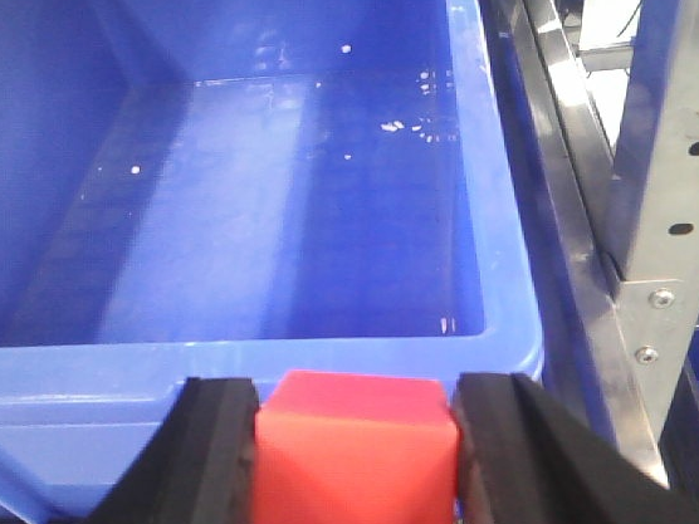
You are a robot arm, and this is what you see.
Question: Work out how far the spot at (x=98, y=357) is from the spot at (x=660, y=133). Measure in centimetres. Number only.
Answer: 26.9

Question: The red block seen at (x=355, y=440) — depth? Measure in centimetres. Number only.
Answer: 9.6

Question: how far apart the red block seen at (x=355, y=440) and the spot at (x=169, y=322)
Measure in centimetres. Number only.
Answer: 36.2

Question: How far away from the viewer does the spot at (x=438, y=299) sit? Measure in centimetres. Number only.
Answer: 41.7

Question: I'm trying to tell which is farther from the camera, the spot at (x=189, y=87) or the spot at (x=48, y=121).
Answer: spot at (x=189, y=87)

Question: does the spot at (x=98, y=357) sit further than 10 cm away from the lens
Reply YES or NO.
Answer: YES.

Question: The spot at (x=169, y=322) is how far from the camera? Measure in centimetres. Number only.
Answer: 43.5

Question: Not the pixel distance, the real one: how far is the spot at (x=189, y=87) from the spot at (x=48, y=121)? Measure in centimetres. Number only.
Answer: 16.0

